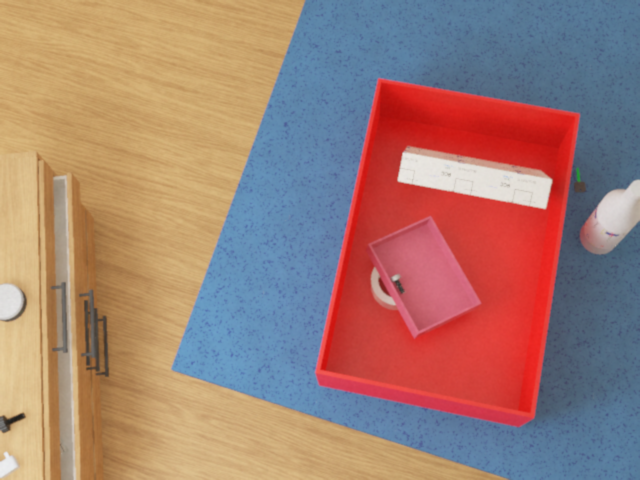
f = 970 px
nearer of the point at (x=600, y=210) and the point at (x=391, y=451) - the point at (x=600, y=210)
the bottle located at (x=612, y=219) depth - 5.9 ft
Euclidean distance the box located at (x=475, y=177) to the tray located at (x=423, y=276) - 0.8 ft
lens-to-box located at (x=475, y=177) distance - 6.0 ft
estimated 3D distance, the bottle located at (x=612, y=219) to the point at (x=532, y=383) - 1.1 ft
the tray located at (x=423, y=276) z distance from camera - 6.3 ft
